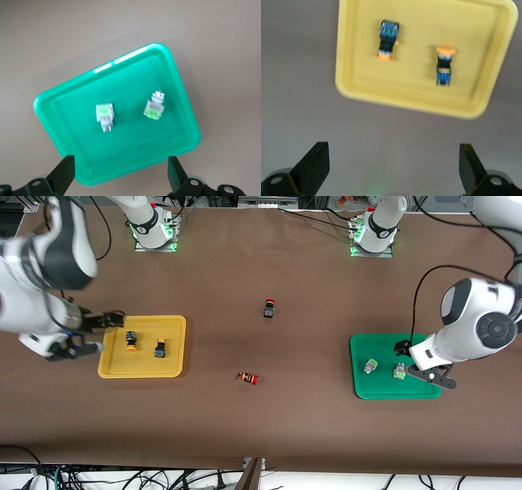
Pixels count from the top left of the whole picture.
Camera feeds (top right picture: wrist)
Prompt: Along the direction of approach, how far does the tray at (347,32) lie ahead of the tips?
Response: roughly 30.4 centimetres

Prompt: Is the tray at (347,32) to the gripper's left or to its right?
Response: left

